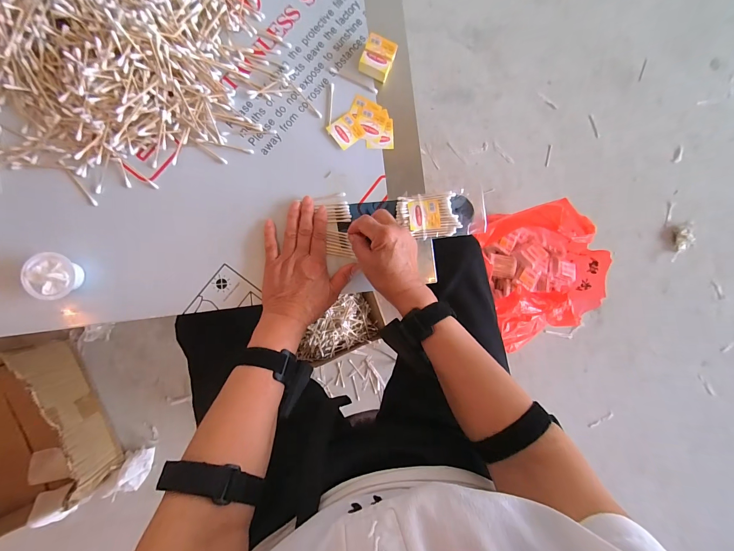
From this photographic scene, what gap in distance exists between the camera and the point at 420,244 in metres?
0.44

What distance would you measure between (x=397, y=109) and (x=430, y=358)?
0.34 m

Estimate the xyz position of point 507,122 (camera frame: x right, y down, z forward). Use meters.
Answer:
(0.432, -0.468, 0.946)

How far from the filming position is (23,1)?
1.098 feet

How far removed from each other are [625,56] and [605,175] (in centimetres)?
39.1

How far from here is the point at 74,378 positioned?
729 mm

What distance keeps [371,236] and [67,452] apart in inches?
31.51

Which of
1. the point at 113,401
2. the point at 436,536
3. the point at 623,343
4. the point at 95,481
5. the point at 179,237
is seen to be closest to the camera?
the point at 436,536

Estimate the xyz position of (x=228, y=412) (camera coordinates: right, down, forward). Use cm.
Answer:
(-12.8, 12.7, 28.5)

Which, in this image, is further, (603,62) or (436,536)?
(603,62)

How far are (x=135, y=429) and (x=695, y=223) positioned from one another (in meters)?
1.70

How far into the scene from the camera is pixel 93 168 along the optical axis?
1.255ft

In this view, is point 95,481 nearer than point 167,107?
No

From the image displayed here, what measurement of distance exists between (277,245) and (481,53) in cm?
97.1

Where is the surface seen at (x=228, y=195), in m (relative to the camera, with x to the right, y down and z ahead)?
(-0.184, -0.106, 0.409)

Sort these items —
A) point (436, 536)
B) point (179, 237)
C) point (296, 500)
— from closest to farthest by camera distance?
point (436, 536), point (296, 500), point (179, 237)

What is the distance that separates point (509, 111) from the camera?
94.6cm

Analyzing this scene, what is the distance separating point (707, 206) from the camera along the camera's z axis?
0.99 metres

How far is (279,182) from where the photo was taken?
41.8 cm

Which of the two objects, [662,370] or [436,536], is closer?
[436,536]

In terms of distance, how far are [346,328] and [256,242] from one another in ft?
1.44

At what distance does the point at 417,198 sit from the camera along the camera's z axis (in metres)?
0.43

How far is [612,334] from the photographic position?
36.40 inches
